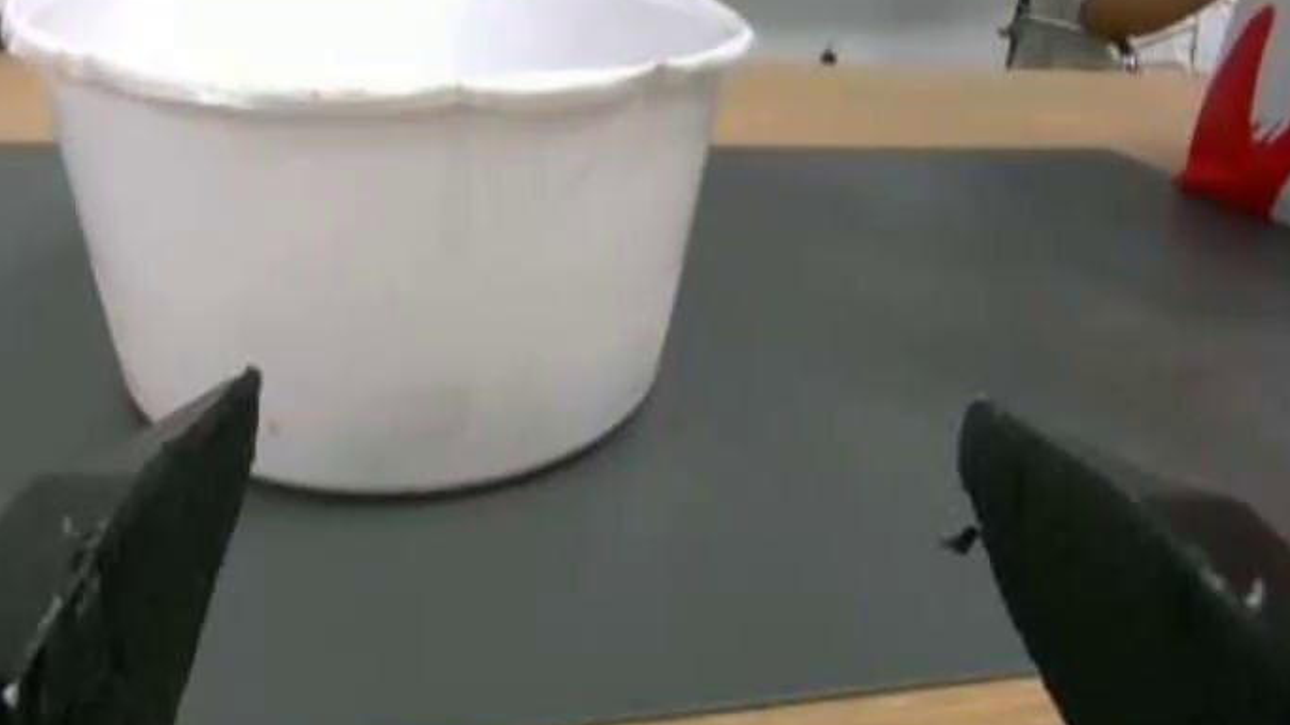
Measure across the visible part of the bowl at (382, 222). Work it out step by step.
Actual size ~ 18.0 cm
Endpoints: (74, 202), (688, 242)
Apparent size = sqrt((688 - 74)**2 + (242 - 202)**2) = 615 px
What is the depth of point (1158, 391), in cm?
34.7
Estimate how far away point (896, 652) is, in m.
0.230
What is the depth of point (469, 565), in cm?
24.8
